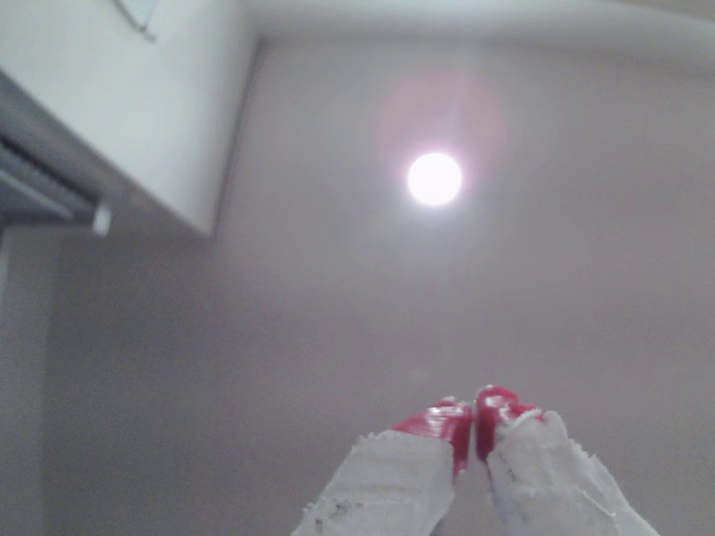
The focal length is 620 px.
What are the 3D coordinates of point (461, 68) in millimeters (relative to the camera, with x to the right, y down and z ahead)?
(136, -274, 790)

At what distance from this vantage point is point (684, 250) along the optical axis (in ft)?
2.269

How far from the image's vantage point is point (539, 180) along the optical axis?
0.742 meters

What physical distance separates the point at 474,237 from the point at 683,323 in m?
0.289

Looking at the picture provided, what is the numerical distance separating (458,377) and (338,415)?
0.151 m

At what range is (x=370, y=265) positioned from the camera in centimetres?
75.6

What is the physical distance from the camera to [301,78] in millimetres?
828

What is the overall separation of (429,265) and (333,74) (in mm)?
305

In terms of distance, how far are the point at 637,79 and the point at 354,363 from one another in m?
0.547

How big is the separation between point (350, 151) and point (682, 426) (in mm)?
556

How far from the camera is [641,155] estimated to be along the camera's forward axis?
0.726m

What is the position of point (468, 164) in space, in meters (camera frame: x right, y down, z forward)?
(0.139, -0.132, 0.762)

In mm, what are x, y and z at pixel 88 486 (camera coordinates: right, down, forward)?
(-418, 322, 773)

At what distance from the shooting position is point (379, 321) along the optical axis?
74.0 cm

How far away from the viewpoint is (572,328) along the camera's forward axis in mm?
698

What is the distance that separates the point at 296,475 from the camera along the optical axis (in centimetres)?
72.1

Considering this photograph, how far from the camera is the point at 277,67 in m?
0.839

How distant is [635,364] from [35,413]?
0.895 meters
